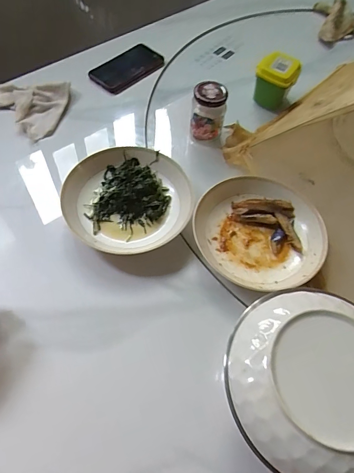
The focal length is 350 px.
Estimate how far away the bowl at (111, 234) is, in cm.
55.5
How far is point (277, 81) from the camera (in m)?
0.67
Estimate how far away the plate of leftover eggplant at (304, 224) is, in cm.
54.1
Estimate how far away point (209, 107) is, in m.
0.60
